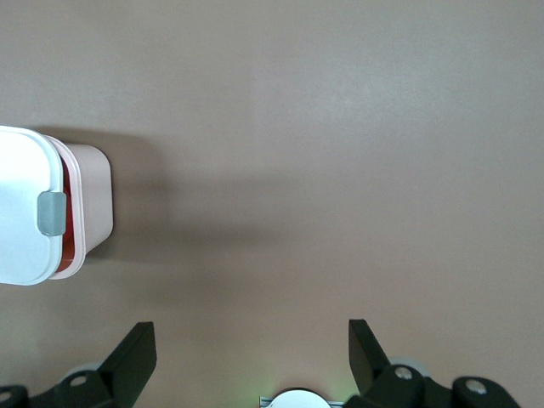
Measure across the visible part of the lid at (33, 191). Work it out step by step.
Actual size ≈ 23.9 cm
Edge pixels: (33, 132), (33, 284)
Size in pixels = 284 − 132 = 152 px
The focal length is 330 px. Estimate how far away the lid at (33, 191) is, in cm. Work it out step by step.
Depth = focal length × actual size / size in pixels = 330 × 23.9 / 152 = 51.9 cm
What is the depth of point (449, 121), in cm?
56.9
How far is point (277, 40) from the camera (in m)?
0.567
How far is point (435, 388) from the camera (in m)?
0.104
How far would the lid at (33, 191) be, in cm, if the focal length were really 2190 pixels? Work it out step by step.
Depth = focal length × actual size / size in pixels = 2190 × 23.9 / 152 = 344.3 cm
